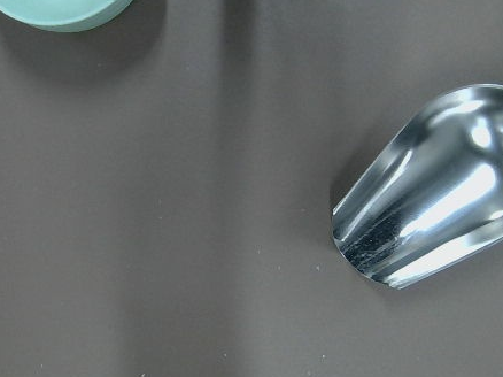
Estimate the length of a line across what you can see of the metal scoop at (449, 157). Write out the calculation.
True size ≈ 9.9 cm
Endpoints: (424, 107), (492, 243)
Size in pixels = √((492 − 424)² + (243 − 107)²) = 152 px
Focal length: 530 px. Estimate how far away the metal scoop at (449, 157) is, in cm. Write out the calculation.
Depth = focal length × true size ÷ size in pixels = 530 × 9.9 ÷ 152 = 34.5 cm
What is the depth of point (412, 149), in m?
0.35
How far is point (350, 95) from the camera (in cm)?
38.0
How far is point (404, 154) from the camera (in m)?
0.35
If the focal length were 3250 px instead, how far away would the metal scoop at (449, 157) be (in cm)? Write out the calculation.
Depth = focal length × true size ÷ size in pixels = 3250 × 9.9 ÷ 152 = 211.7 cm
